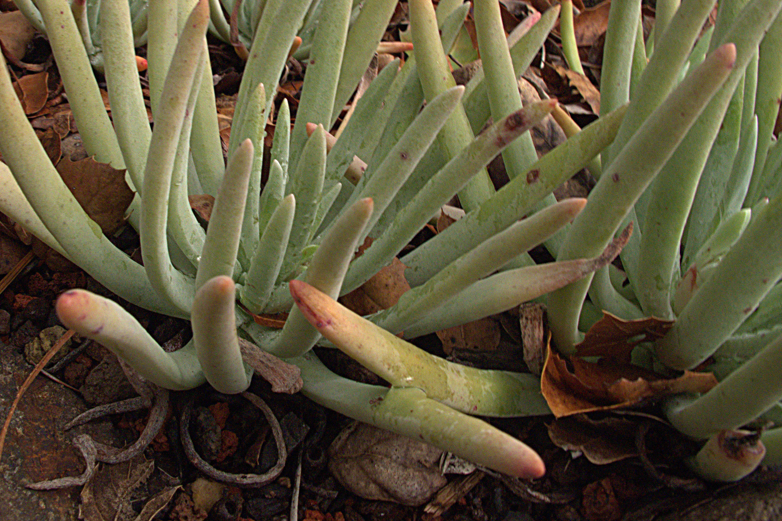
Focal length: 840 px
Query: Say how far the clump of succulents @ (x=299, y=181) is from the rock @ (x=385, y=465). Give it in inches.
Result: Around 3.1 inches.
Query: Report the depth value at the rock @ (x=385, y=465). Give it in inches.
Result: Around 8.7 inches.
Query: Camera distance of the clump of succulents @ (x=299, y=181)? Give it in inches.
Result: Around 8.3 inches.
